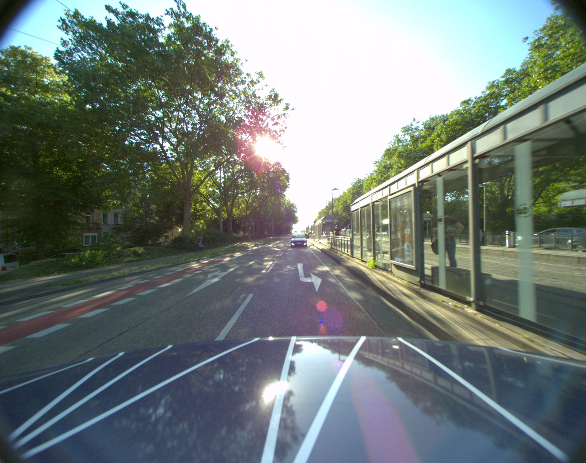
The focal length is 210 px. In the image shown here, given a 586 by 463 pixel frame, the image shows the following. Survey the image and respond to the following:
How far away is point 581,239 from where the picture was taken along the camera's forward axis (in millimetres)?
10180

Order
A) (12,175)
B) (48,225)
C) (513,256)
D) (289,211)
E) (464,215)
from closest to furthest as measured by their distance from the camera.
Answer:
(513,256) < (12,175) < (48,225) < (464,215) < (289,211)

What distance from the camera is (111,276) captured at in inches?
342

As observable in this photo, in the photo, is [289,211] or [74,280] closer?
[74,280]

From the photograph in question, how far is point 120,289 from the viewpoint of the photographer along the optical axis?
271 inches

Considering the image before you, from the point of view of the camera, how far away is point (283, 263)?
11049mm

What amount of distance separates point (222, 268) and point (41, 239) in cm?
1726

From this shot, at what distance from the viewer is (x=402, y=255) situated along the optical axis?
16.4ft

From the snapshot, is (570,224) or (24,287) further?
(570,224)

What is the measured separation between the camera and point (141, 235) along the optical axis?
27834mm

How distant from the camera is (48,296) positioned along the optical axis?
603cm

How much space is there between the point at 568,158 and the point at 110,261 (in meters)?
17.0

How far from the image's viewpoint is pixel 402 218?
498 cm

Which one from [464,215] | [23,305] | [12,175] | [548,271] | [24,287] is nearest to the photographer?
[23,305]

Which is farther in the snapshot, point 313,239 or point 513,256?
point 313,239

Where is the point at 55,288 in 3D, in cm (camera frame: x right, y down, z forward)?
(-787, 181, 678)

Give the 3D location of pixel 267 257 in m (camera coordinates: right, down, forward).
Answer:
(-1.83, 1.64, 14.24)

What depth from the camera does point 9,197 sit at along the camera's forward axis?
13.1 metres

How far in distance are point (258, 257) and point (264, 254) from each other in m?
1.86

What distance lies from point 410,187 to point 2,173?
77.7ft

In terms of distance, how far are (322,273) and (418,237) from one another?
4.29 m

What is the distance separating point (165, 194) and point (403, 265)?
2983 cm

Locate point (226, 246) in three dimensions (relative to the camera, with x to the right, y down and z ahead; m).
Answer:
(-8.70, 1.61, 26.44)
